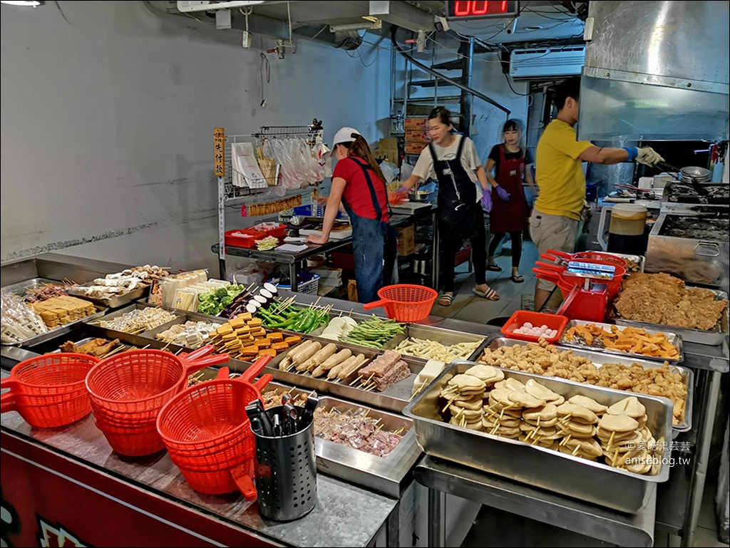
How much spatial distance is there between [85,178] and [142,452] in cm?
250

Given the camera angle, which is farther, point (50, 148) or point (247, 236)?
point (247, 236)

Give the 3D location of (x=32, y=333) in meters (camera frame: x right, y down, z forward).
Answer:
(-1.51, 0.27, 2.42)

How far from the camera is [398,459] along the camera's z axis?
5.10 ft

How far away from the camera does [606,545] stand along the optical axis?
2.27 metres

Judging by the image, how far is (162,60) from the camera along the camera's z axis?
4309 mm

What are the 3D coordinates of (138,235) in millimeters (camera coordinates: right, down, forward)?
(-1804, -307, 4238)

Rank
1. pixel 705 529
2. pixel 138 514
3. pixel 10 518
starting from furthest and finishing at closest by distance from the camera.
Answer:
pixel 705 529 → pixel 10 518 → pixel 138 514

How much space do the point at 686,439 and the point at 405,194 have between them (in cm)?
424

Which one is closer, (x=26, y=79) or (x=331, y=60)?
(x=26, y=79)

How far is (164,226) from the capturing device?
455cm

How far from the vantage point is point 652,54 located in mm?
2068

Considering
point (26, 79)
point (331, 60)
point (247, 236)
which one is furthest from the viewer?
point (331, 60)

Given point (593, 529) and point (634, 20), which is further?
point (634, 20)

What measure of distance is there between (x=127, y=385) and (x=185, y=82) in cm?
352

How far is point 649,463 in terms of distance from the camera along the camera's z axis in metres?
1.33

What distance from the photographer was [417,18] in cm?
319

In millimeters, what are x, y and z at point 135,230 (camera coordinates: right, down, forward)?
(-1810, -343, 4199)

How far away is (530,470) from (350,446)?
0.55m

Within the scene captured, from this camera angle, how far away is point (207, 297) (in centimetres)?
276

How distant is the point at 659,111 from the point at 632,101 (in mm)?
112

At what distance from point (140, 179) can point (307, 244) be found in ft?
4.60

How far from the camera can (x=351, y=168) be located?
161 inches
